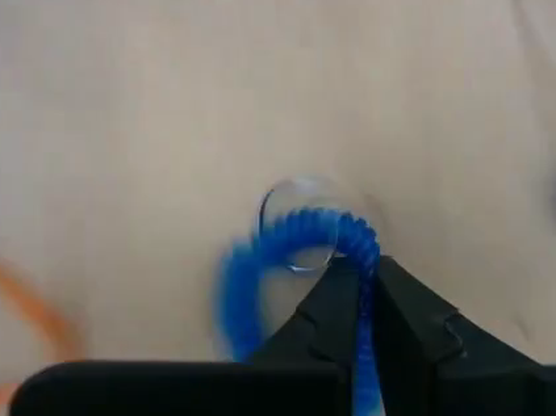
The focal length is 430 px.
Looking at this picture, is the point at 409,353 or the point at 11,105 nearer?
the point at 409,353

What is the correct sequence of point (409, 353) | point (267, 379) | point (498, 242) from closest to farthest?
point (267, 379)
point (409, 353)
point (498, 242)

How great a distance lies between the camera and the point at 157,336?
0.12 m

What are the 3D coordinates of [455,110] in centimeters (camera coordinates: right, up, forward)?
(5.0, 2.8, 11.5)

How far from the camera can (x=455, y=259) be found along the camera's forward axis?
0.374 feet

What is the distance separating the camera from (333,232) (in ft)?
0.36

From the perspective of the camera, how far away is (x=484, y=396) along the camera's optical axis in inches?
1.71

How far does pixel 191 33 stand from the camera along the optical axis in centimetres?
12.4

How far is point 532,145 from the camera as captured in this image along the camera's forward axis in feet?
0.37

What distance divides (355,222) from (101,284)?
7.3 centimetres

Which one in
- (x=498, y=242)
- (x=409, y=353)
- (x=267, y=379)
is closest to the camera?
(x=267, y=379)

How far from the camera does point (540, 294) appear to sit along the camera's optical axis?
111 mm

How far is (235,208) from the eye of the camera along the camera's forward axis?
12.1 cm

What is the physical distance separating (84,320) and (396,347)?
89 mm

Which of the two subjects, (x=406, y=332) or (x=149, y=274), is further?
(x=149, y=274)

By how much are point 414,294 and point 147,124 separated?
87 millimetres

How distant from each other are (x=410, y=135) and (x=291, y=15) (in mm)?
49

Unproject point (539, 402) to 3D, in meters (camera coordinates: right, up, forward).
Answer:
(0.022, -0.017, 0.034)

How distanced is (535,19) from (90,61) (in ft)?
0.42

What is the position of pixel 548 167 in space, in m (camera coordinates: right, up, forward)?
(0.076, 0.011, 0.112)

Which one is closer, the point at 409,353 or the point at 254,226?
the point at 409,353

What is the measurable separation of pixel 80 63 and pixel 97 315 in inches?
2.83

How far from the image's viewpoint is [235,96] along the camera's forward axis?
12.2 centimetres
